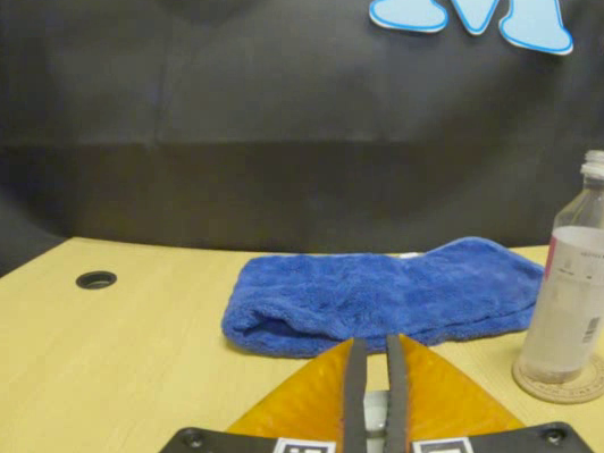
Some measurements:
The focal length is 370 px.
| Euclidean the spot at (105, 325)–the bottle at (584, 280) | 44 cm |
| sensor-to-bottle at (584, 280) distance | 19 cm |
| the spot at (234, 361) vs the spot at (172, 195) farther | the spot at (172, 195) |
| z offset the spot at (520, 347) from the spot at (587, 326) | 10 cm |
| the spot at (105, 325) distance from lens | 34 cm |
| estimated depth of the spot at (487, 420) | 8 cm |
| measured distance the spot at (234, 361) to the spot at (520, 347) | 27 cm |
| the spot at (220, 92) depth estimate | 48 cm |
